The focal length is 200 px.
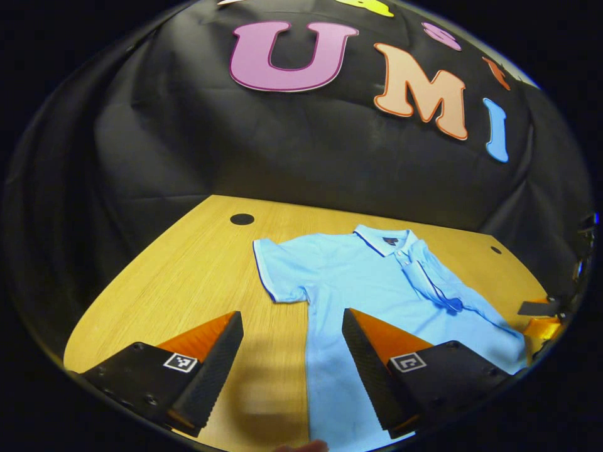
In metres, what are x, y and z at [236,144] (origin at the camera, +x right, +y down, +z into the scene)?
(-0.155, -0.225, 0.429)

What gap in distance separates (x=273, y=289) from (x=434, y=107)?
617 millimetres

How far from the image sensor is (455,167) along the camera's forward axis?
435 mm

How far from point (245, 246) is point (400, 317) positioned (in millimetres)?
277

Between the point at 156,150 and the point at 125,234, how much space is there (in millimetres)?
341

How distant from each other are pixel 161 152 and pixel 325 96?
45.1 centimetres

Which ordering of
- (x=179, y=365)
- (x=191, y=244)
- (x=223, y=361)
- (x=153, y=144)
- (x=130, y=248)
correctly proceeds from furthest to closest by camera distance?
(x=130, y=248) > (x=153, y=144) > (x=191, y=244) > (x=223, y=361) > (x=179, y=365)

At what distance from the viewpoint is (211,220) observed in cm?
40.3

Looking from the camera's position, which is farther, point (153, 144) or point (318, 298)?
point (153, 144)

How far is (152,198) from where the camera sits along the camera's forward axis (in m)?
0.461

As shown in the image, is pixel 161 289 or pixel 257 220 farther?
pixel 257 220

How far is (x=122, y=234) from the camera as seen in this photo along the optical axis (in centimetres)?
48.1

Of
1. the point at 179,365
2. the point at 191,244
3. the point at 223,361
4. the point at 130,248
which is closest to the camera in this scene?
the point at 179,365

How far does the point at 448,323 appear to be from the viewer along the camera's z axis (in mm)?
199

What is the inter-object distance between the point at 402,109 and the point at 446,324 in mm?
520

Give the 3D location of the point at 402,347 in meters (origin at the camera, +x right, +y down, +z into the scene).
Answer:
(0.056, 0.075, 0.080)

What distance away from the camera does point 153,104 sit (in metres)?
0.342

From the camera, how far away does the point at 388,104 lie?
0.371 m

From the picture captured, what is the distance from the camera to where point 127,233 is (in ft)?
1.599

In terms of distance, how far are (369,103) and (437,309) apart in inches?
19.56

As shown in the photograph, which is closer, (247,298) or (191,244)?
(247,298)

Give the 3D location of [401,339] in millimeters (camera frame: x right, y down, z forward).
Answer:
(59, 75, 89)

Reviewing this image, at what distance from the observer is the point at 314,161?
1.485 ft
